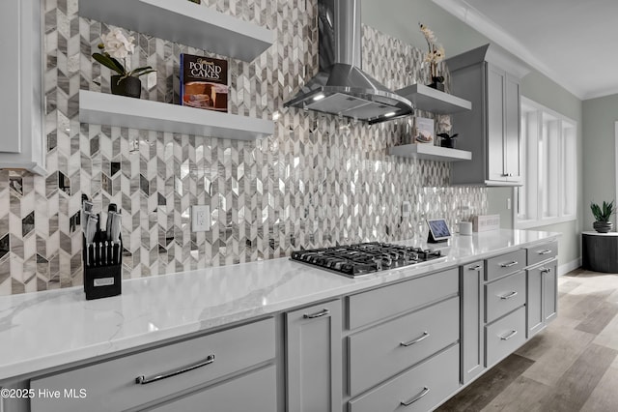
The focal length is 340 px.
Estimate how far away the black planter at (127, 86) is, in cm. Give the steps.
Edge pixels: (110, 85), (141, 88)
Real span ~ 12.6 cm
Apparent span = sqrt((141 - 110)**2 + (88 - 85)**2) = 31 px
Distance from the camera = focal length * real span / apparent span = 340 * 12.6 / 31 = 138.2 cm
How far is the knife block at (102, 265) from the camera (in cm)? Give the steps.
Edge pixels: (102, 239), (102, 298)
Real span ~ 20.1 cm
Apparent span = 298 - 239 = 59 px
Distance from the camera = focal length * real span / apparent span = 340 * 20.1 / 59 = 115.8 cm
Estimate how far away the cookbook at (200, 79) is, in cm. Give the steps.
Edge pixels: (203, 56), (203, 109)
Real span ~ 23.9 cm
Apparent span = 109 - 56 = 53 px
Distance from the camera = focal length * real span / apparent span = 340 * 23.9 / 53 = 153.3 cm
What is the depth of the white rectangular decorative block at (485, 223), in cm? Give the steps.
Edge pixels: (472, 224), (500, 222)
Real span ~ 27.8 cm
Apparent span = sqrt((500 - 472)**2 + (224 - 222)**2) = 28 px
Distance from the camera = focal length * real span / apparent span = 340 * 27.8 / 28 = 337.6 cm
